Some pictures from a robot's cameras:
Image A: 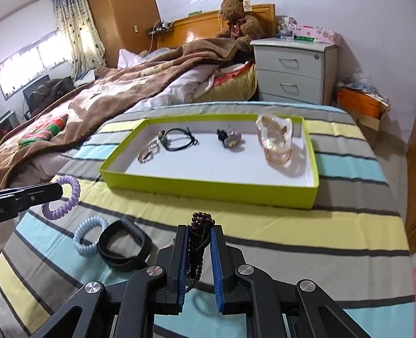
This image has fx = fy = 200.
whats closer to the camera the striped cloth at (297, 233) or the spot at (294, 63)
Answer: The striped cloth at (297, 233)
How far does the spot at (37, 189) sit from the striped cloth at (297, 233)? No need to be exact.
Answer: 259 millimetres
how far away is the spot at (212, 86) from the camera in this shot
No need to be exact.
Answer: 913 millimetres
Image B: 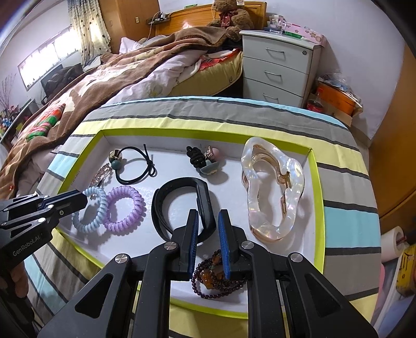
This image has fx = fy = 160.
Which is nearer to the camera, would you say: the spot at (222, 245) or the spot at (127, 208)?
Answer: The spot at (222, 245)
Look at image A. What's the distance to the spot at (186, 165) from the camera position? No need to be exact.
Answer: 277 millimetres
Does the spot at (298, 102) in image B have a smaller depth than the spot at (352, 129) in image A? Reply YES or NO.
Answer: NO
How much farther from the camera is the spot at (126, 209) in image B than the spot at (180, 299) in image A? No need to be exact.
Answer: 89 millimetres
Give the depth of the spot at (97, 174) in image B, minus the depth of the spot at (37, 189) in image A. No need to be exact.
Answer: 36 millimetres
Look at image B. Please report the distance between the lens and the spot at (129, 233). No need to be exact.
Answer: 135 millimetres
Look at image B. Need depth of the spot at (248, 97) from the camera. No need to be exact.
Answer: 909 millimetres
